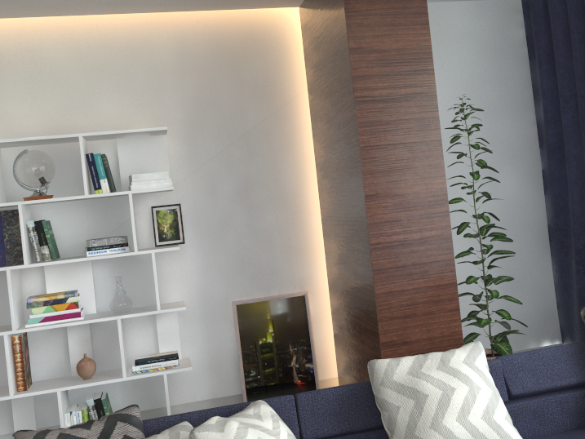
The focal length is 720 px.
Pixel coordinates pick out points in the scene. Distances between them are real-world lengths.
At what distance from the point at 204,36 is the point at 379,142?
5.32 feet

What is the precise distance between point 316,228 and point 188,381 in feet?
4.19

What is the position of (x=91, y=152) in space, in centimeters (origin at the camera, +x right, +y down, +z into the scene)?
(-118, -40, 433)

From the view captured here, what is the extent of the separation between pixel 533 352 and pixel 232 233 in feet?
7.62

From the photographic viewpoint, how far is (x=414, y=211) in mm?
3712

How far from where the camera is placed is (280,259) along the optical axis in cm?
477

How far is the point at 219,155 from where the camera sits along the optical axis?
4.69m

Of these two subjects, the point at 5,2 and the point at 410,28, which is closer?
the point at 410,28

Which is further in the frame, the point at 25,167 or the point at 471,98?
the point at 471,98

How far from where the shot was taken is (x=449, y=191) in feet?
15.9

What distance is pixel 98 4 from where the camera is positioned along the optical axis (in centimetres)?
421

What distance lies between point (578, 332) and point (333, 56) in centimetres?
252

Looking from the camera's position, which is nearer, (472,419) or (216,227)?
(472,419)

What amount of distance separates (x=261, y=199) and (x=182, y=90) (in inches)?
34.1

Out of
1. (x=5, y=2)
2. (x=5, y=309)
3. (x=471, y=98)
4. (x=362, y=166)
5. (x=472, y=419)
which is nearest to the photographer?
(x=472, y=419)

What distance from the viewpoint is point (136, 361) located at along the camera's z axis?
435 cm

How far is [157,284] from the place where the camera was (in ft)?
14.4

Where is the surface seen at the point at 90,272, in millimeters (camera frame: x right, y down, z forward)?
(-1228, 324, 4516)

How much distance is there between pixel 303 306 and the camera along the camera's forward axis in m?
4.79

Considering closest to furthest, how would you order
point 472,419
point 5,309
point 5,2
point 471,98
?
point 472,419 → point 5,2 → point 5,309 → point 471,98

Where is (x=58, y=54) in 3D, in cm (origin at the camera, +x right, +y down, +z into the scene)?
(-144, -102, 450)

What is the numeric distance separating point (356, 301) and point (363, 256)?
35 centimetres

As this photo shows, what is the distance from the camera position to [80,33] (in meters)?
4.52
